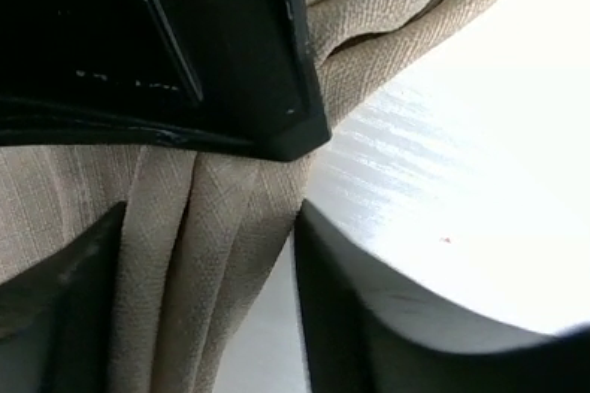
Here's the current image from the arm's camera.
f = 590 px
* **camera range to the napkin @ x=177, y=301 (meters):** 0.137
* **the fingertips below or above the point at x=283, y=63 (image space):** below
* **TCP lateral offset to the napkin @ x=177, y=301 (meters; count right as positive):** -0.007
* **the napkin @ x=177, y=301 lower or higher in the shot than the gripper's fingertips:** lower
